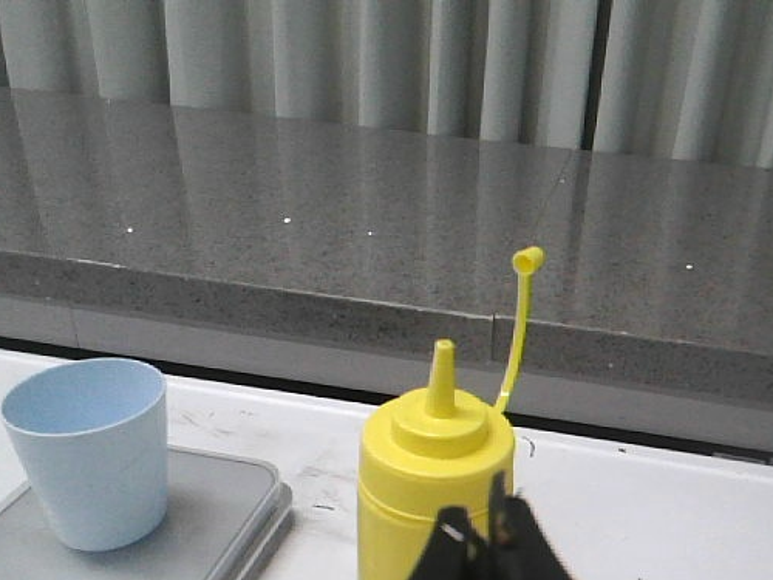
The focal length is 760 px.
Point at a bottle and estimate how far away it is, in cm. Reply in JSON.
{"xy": [436, 444], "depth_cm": 28.4}
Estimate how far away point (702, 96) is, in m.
1.02
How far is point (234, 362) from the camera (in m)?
0.64
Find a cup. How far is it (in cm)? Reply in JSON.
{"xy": [79, 441], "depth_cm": 36.2}
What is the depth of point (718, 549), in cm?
49.5
